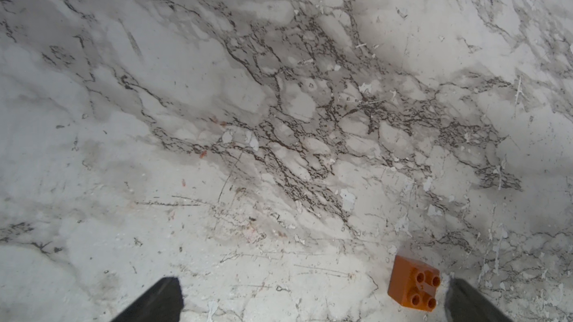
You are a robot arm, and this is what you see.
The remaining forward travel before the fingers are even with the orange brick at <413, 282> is 3.2 in.
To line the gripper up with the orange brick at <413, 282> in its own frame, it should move 3.2 in to the right and 4.2 in down.
